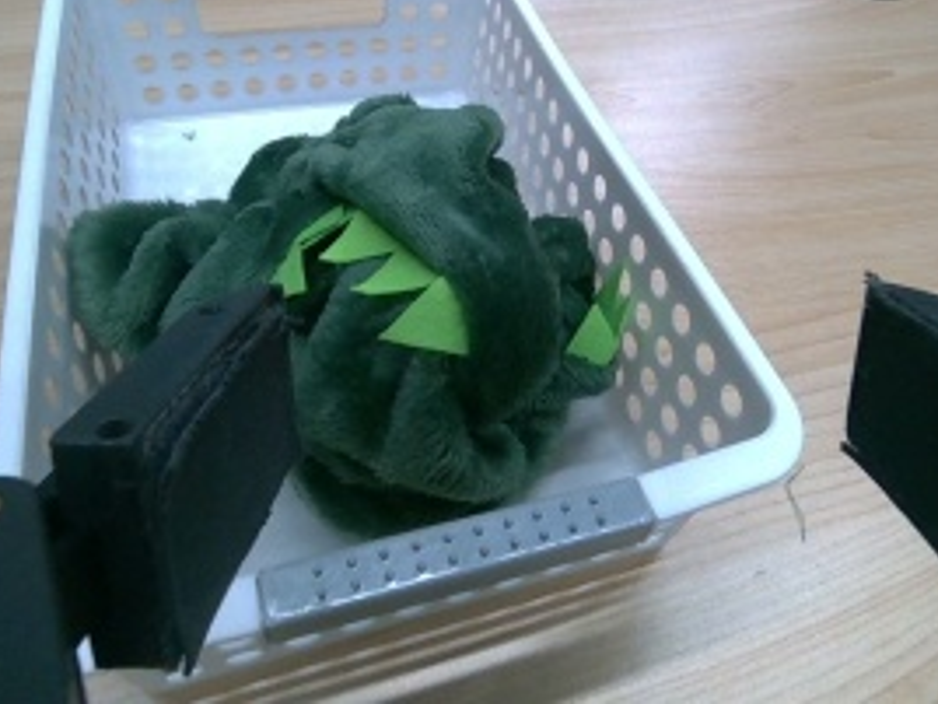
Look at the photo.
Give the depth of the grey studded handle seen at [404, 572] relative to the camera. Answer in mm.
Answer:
146 mm.
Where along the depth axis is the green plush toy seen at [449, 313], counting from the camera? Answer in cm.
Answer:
16.4 cm, roughly.
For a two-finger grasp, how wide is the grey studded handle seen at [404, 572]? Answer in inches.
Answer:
Looks like 0.5 in.
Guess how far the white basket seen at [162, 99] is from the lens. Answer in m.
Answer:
0.326 m from the camera.
